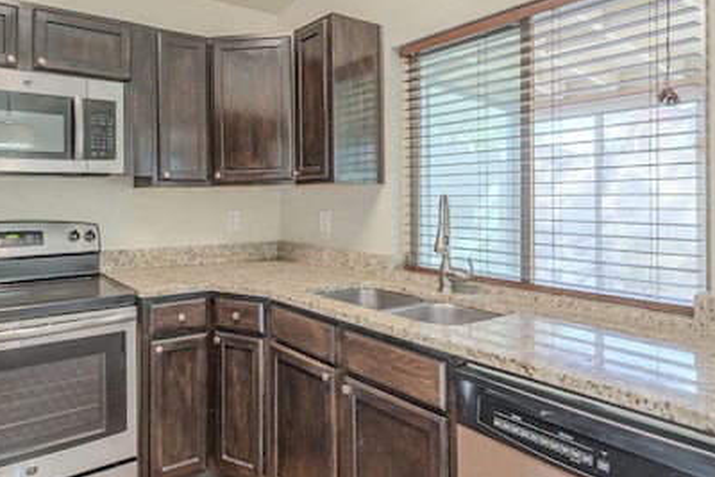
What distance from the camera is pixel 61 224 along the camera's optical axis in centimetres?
237

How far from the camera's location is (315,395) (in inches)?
78.5

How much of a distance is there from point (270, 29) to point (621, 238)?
7.91 ft

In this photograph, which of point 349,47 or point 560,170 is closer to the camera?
point 560,170

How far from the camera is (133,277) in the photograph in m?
2.42

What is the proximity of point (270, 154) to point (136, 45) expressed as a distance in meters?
0.83

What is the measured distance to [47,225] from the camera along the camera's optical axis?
91.5 inches

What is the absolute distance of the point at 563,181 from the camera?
1.91 meters

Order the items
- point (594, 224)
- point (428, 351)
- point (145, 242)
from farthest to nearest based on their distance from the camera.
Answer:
point (145, 242), point (594, 224), point (428, 351)

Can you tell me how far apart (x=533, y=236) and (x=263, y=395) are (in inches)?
50.6

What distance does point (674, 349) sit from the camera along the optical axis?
56.0 inches

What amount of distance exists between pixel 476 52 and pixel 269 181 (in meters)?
1.15

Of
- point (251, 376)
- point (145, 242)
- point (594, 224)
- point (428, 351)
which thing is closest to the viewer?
point (428, 351)

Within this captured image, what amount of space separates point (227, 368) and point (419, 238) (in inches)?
42.2

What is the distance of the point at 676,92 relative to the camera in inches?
63.4

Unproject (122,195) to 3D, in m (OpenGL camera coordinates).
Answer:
(-1.27, 0.23, -2.63)

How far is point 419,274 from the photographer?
244cm

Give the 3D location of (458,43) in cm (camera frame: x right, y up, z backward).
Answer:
(43, 86, -221)

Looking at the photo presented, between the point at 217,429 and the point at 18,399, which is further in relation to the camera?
the point at 217,429

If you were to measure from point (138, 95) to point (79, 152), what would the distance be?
409mm

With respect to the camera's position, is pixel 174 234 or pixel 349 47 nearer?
pixel 349 47

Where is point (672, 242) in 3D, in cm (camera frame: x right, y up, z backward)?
(95, 0, -167)

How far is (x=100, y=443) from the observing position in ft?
6.58
